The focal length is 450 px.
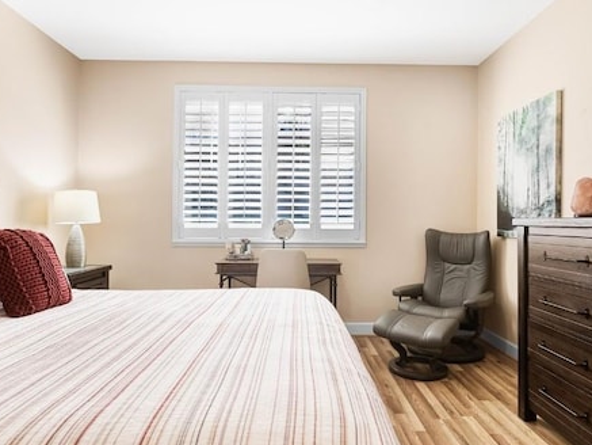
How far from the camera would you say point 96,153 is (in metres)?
4.52

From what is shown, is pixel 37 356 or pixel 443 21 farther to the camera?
pixel 443 21

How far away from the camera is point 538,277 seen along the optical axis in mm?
2492

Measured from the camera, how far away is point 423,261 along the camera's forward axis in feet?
15.0

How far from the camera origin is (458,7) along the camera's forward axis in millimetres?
3253

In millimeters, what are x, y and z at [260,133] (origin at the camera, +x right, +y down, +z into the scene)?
(-351, -892, 4526)

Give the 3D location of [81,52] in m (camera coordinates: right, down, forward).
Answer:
(-2.03, -1.62, 4.31)

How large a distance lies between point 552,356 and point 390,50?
2926 millimetres

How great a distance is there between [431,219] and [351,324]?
52.6 inches

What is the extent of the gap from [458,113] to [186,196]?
2.88m

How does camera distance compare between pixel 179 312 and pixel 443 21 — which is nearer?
pixel 179 312

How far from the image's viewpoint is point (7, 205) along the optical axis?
3.40 metres

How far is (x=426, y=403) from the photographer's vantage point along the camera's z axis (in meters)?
2.85

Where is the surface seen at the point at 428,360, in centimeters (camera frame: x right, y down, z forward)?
(102, 105, 346)

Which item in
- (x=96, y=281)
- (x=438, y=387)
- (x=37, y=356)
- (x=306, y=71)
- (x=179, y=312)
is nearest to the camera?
(x=37, y=356)

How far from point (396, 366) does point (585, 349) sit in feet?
5.17

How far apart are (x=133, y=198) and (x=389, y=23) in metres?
2.89

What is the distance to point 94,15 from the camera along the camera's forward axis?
3491 mm

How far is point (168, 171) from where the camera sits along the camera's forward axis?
14.9ft

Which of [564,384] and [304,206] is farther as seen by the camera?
[304,206]

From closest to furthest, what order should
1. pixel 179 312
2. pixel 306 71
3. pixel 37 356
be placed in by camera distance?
pixel 37 356, pixel 179 312, pixel 306 71

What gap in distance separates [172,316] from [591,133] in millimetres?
2689

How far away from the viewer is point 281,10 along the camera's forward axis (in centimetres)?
333
